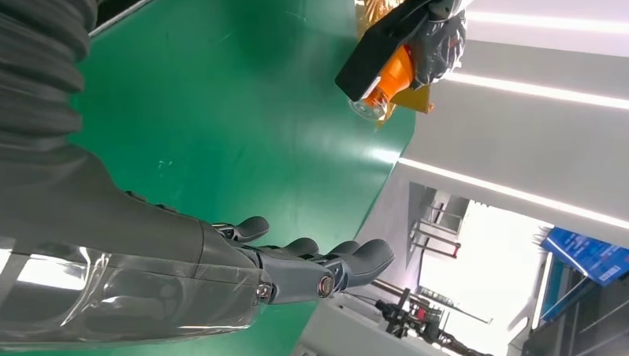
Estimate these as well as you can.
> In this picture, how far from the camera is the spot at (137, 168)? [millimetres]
It's 305 mm away.
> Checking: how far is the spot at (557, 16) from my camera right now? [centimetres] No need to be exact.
Maybe 99 cm.
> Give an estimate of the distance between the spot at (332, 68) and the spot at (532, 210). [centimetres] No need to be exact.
It comes to 124 cm.
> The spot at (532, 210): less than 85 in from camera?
Yes.
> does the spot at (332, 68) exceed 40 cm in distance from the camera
Yes.
